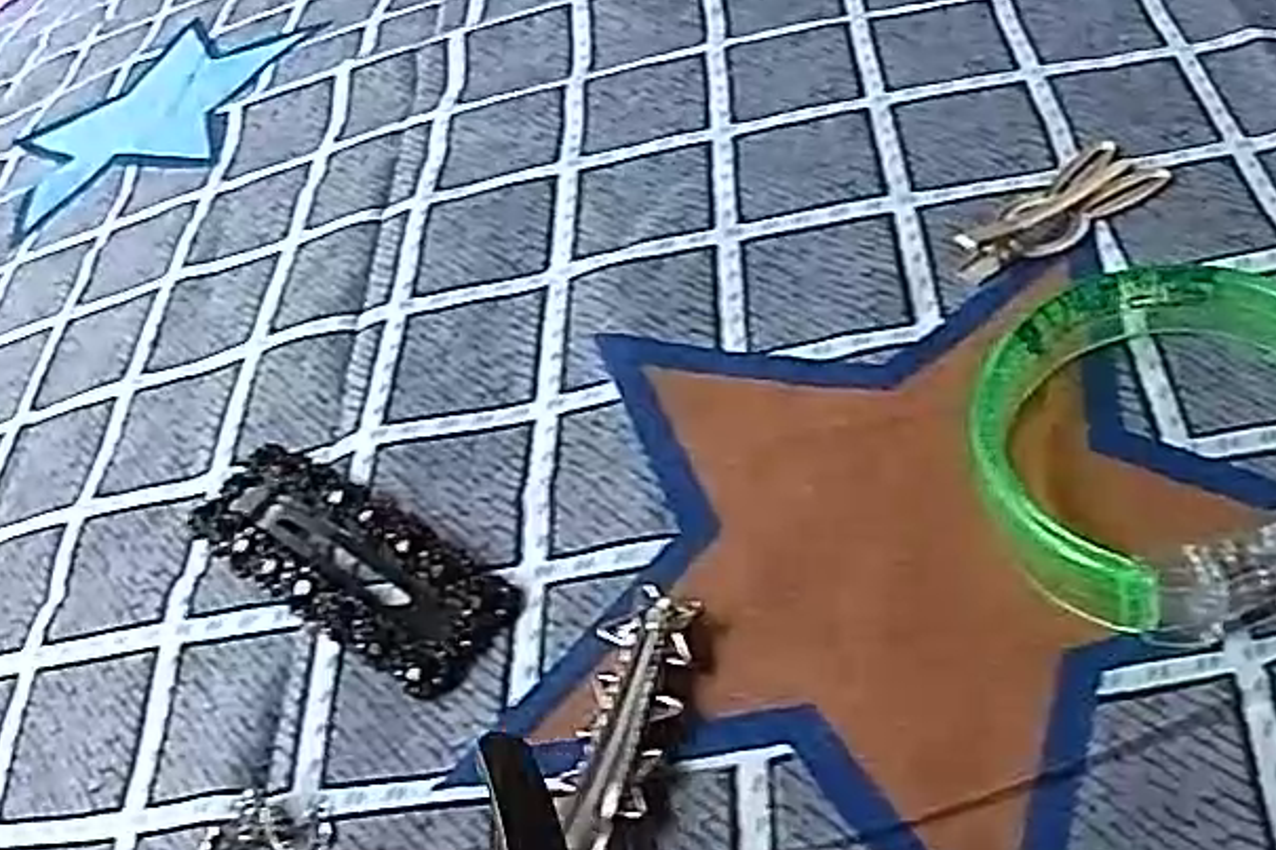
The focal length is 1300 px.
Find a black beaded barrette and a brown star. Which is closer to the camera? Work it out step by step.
Black beaded barrette: pixel (355, 570), depth ≈ 24.8 cm
Brown star: pixel (872, 570), depth ≈ 21.6 cm
Compare the depths: 21.6 < 24.8
Answer: brown star
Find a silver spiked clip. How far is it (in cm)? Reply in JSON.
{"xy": [640, 707], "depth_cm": 20.5}
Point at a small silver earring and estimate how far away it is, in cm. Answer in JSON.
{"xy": [271, 838], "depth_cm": 21.5}
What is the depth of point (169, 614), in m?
0.258
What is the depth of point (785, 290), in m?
0.265
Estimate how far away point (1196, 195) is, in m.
0.249
